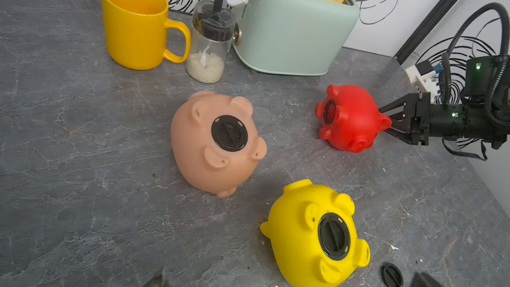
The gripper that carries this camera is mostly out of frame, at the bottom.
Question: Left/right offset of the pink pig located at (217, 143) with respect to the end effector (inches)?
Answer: 3.1 in left.

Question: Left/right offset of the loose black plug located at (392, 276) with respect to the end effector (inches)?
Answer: 6.1 in right.

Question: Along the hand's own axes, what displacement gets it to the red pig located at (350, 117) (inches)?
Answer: 4.1 in right; 3.2 in down; 13.6 in forward.

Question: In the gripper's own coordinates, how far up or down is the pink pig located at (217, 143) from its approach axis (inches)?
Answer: 1.8 in down.

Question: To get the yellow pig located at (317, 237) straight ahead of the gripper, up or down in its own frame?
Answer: Down.

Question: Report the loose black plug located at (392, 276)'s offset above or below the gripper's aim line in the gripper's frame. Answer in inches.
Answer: 10.3 in down.

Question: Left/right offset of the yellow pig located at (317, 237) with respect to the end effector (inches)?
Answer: 1.1 in right.

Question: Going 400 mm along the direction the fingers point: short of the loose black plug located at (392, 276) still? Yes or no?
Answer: No.

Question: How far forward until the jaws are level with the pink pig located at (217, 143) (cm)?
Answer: 19.0 cm.

